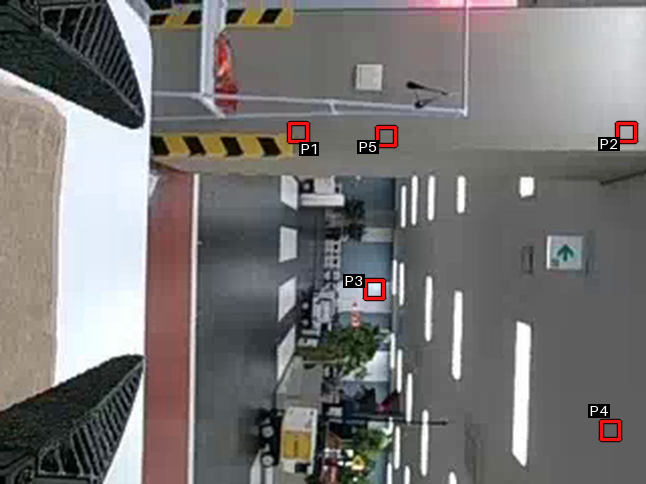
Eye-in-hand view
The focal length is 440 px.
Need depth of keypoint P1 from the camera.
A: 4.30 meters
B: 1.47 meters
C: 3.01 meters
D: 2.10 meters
D
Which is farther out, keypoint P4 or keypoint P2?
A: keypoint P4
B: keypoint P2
A
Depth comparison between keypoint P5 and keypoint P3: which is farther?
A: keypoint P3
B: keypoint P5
A
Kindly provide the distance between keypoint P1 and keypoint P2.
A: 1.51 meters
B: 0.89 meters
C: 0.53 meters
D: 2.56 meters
A
